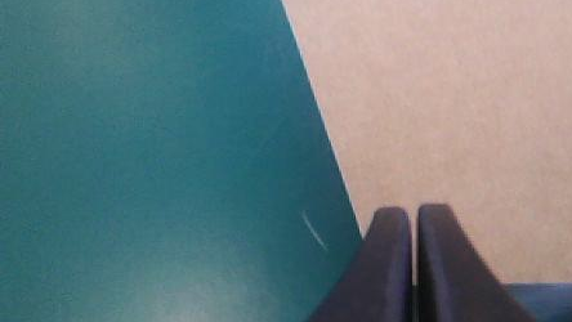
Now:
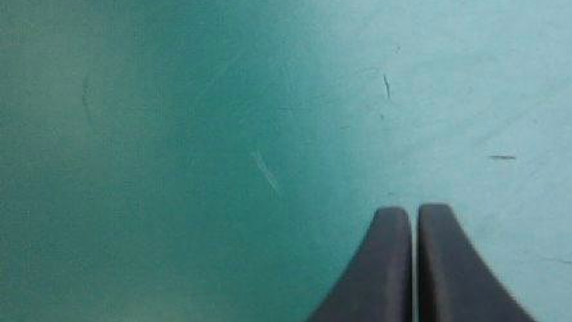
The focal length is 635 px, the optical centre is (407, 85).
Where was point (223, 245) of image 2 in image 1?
[281, 298]
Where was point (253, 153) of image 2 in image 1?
[302, 214]
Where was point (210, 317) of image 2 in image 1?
out of view
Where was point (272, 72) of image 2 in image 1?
[315, 136]
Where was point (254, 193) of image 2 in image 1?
[305, 251]
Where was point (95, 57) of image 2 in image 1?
[156, 123]
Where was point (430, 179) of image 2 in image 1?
hidden
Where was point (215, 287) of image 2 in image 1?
out of view
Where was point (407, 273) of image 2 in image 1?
on the gripper
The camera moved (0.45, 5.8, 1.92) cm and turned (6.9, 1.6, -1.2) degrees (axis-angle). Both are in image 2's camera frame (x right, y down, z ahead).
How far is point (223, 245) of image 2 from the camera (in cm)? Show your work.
Match in image 1: (281, 298)
Lens distortion: small
Without the rotation = (281, 298) rotated by (-6.9, -1.6, 1.2) degrees = (250, 386)
Shift in y = 386 - 245 = 141 px
Pixels from centre = 386 - 85 = 301 px
Depth = (focal length · move down - pixels from centre · move ahead) / shift = (635 · 5.8 - 301 · 1.92) / 141 = (3683 - 577.92) / 141 = 3105.08 / 141 = 22.0 cm
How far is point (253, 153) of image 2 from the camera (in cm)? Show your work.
Match in image 1: (302, 214)
Lens distortion: small
Without the rotation = (302, 214) rotated by (-6.9, -1.6, 1.2) degrees = (276, 294)
Shift in y = 294 - 153 = 141 px
Pixels from centre = 294 - 85 = 209 px
Depth = (focal length · move down - pixels from centre · move ahead) / shift = (635 · 5.8 - 209 · 1.92) / 141 = (3683 - 401.28) / 141 = 3281.72 / 141 = 23.3 cm
